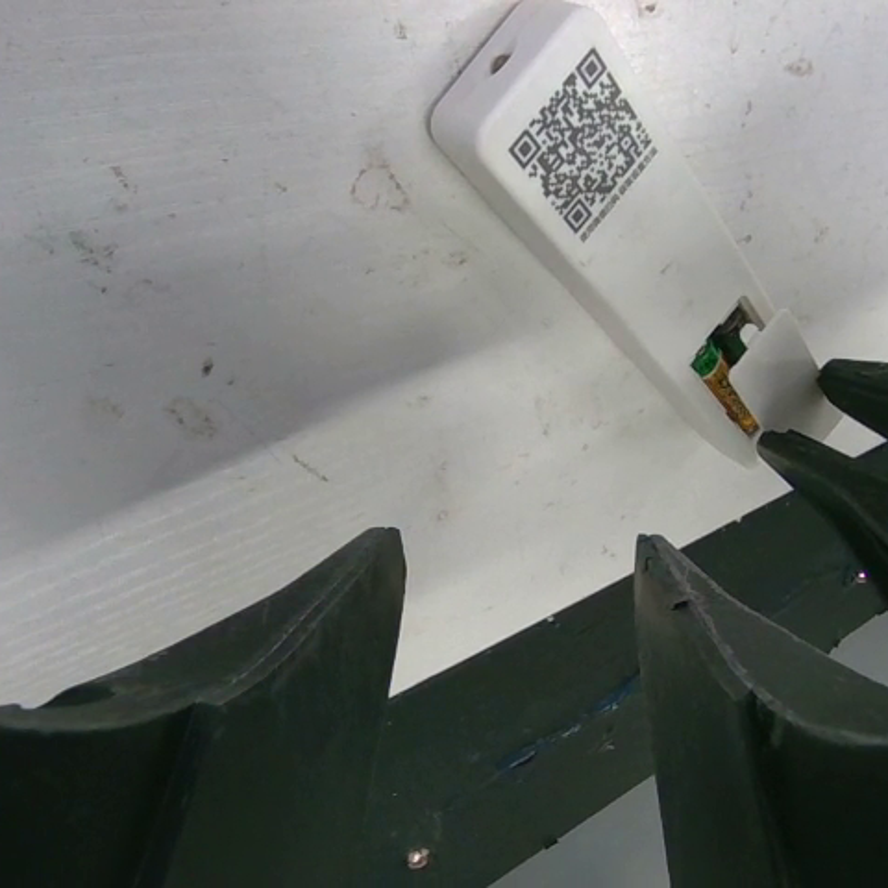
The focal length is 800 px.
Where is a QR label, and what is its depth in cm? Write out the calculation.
Position in the image: (585, 148)
Endpoints: (546, 195), (626, 99)
Size in pixels = √((626 - 546)² + (195 - 99)²) = 125 px
Physical size ≈ 2.5 cm
Depth = focal length · physical size / size in pixels = 800 · 2.5 / 125 = 16.0 cm
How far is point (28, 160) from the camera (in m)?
0.124
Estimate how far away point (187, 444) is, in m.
0.162
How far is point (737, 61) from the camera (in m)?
0.197
